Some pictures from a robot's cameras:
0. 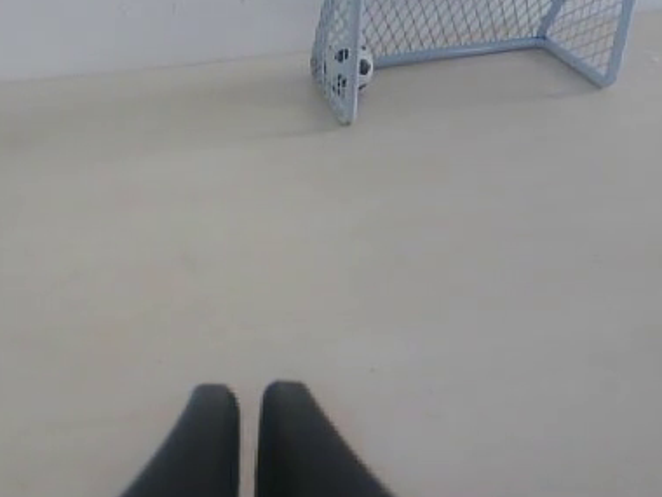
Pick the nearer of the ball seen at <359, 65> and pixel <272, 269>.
pixel <272, 269>

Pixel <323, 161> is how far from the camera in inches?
21.3 inches

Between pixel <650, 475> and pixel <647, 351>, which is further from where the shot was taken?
pixel <647, 351>

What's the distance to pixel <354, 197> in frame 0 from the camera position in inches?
19.9 inches

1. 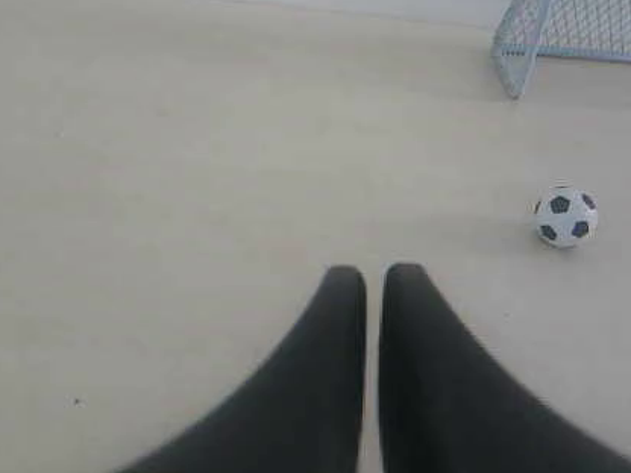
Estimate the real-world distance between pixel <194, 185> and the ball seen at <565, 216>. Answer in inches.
8.4 inches

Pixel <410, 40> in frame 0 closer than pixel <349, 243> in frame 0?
no

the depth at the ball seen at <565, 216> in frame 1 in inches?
16.1 inches

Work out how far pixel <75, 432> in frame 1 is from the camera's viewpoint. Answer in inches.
12.4 inches

